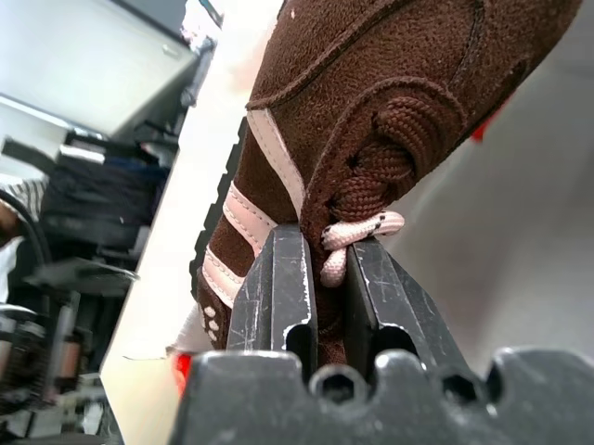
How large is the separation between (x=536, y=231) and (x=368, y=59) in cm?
11.7

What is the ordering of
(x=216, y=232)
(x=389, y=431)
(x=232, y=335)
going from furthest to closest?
(x=216, y=232)
(x=232, y=335)
(x=389, y=431)

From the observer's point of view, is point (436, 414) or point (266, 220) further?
point (266, 220)

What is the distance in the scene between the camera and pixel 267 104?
0.091 m

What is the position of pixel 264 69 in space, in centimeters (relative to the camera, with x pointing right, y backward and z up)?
(-0.7, -9.4, 3.9)

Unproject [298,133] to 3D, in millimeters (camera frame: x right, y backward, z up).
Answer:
(2, -88, 21)

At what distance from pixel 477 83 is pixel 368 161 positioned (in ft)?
0.091

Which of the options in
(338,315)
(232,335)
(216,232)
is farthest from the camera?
(216,232)

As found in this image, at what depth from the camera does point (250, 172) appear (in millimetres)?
102

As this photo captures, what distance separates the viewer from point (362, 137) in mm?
79

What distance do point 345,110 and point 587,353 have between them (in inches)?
4.92

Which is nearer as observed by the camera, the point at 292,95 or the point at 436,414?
the point at 436,414

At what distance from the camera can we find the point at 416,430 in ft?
0.135

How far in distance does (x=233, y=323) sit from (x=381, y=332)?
2.5 centimetres

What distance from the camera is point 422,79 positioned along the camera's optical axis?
7.5 centimetres

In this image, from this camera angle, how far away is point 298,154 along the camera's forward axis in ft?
0.290

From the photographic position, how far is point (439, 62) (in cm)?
7.5

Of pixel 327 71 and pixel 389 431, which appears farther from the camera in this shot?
pixel 327 71

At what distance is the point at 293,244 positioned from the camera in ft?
0.259

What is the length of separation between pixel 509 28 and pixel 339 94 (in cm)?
3.6

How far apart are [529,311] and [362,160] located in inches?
4.42

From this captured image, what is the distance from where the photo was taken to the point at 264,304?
6.4 centimetres

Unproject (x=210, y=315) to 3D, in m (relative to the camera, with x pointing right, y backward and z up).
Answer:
(-0.031, -0.137, -0.036)
